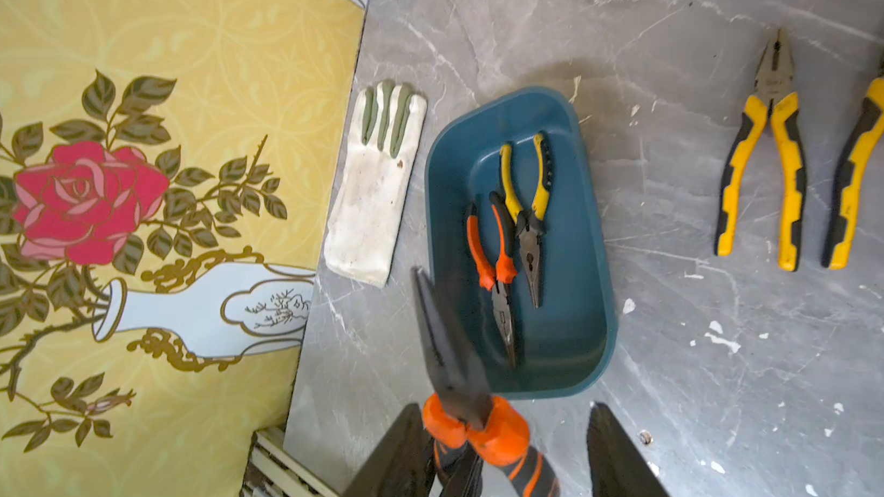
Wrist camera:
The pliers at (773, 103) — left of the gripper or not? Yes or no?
no
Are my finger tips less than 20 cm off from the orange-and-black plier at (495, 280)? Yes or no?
no
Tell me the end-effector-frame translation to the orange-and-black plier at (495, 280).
0.4 cm left, 13.1 cm down, 24.0 cm forward
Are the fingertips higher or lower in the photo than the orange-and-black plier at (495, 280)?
lower
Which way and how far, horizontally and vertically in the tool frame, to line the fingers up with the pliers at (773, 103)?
20.8 cm right, 3.6 cm up
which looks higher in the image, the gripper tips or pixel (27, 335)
pixel (27, 335)
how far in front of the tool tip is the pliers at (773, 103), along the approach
~22.4 cm
